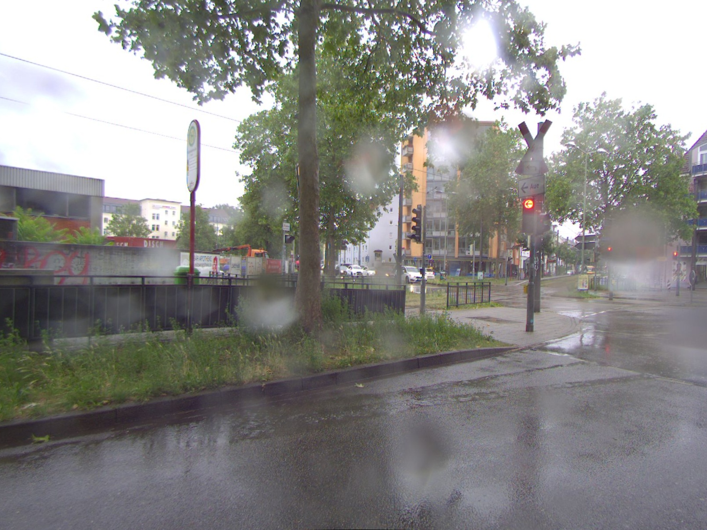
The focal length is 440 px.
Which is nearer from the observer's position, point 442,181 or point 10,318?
point 10,318

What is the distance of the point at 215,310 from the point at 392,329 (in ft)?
10.4

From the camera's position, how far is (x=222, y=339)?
273 inches

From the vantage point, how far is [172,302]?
23.7ft

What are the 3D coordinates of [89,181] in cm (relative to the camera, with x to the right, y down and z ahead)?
(-1242, -379, 2079)

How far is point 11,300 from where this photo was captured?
583 cm

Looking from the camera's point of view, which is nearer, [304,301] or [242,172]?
[304,301]

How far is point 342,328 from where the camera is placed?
24.7 feet

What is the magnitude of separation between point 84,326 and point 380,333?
15.3ft

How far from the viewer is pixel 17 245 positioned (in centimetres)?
1426

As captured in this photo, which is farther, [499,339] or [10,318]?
[499,339]

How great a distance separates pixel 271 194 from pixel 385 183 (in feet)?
27.2

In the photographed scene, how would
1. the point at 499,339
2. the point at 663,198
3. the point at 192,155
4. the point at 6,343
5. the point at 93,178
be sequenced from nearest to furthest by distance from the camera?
the point at 6,343
the point at 192,155
the point at 499,339
the point at 93,178
the point at 663,198

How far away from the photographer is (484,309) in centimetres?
1504

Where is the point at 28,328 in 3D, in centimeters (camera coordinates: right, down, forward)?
(-430, 81, 586)

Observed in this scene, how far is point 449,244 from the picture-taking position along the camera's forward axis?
6663 centimetres

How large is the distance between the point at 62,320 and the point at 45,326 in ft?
0.69

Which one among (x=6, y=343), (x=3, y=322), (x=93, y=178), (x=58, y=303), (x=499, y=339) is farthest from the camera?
(x=93, y=178)

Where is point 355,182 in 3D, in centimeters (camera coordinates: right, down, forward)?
(12, -482, 2655)

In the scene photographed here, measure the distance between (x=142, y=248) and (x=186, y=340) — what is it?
42.4 feet

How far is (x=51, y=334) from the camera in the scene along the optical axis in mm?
5457

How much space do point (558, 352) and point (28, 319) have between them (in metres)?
8.14

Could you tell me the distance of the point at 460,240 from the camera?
6659cm
